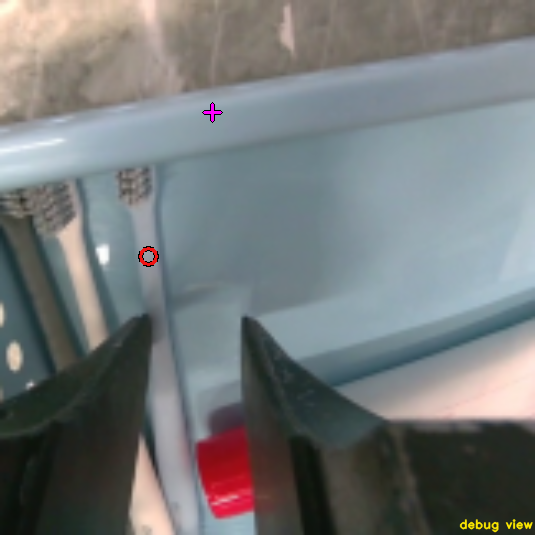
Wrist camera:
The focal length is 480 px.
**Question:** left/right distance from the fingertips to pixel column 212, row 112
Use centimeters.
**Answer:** Close to 0.6 centimetres to the right.

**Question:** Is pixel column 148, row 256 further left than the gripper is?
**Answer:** Yep

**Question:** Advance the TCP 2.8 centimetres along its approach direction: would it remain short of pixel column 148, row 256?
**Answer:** Nope

